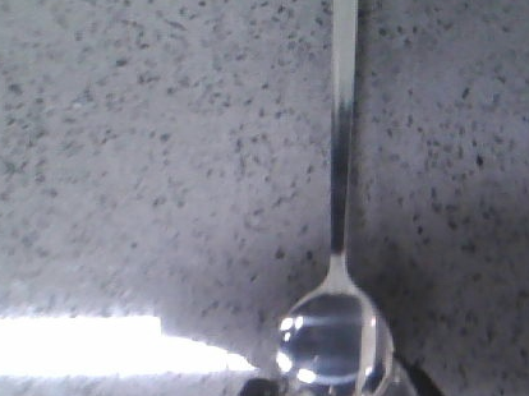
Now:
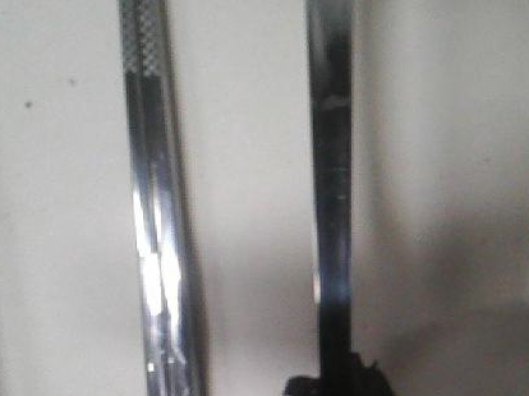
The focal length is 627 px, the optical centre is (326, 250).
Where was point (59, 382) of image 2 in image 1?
out of view
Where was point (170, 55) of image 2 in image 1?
out of view
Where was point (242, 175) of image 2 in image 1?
out of view
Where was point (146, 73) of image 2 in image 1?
out of view
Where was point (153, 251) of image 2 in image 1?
out of view
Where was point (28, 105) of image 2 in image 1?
out of view
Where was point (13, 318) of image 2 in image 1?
out of view
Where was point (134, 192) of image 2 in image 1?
out of view
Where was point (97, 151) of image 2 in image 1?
out of view
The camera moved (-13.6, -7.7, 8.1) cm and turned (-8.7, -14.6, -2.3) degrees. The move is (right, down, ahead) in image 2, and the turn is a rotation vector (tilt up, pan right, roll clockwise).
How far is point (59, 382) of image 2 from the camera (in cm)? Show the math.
Match in image 1: out of view, so can't triangulate
Depth by eye ≈ 15.1 cm
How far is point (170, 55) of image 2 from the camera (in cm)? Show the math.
Match in image 1: out of view, so can't triangulate
Depth by eye ≈ 12.8 cm
